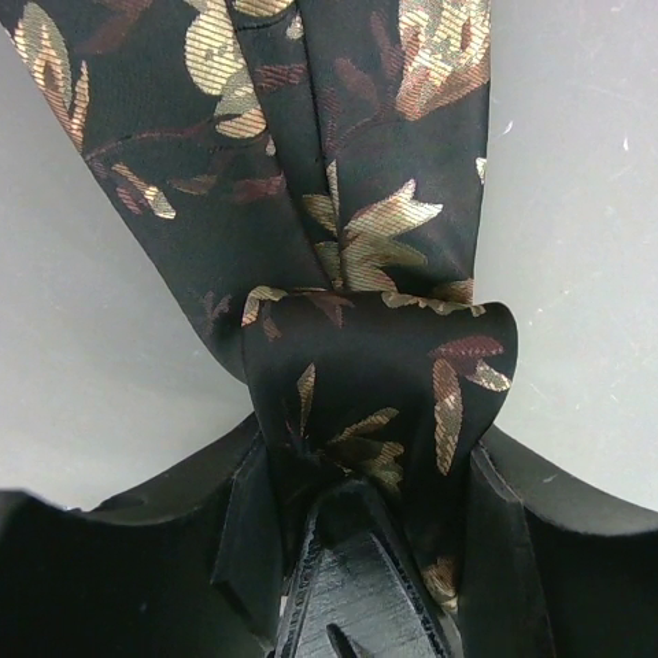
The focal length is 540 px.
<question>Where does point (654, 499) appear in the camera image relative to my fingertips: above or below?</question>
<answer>In the camera image, point (654, 499) is below the fingertips.</answer>
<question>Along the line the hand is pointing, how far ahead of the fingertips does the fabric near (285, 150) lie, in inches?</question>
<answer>About 0.5 in.</answer>
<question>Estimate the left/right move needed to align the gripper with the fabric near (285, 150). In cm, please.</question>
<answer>About 1.7 cm left, I think.</answer>
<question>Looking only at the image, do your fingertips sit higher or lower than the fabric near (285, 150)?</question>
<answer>In the image, the fingertips appear lower than the fabric near (285, 150).</answer>
